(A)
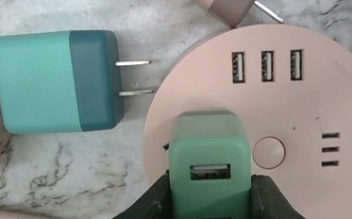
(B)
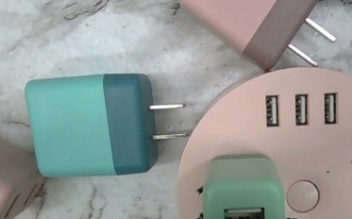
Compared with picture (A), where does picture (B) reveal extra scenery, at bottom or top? top
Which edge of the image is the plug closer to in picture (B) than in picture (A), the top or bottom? bottom
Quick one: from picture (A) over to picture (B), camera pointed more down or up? up
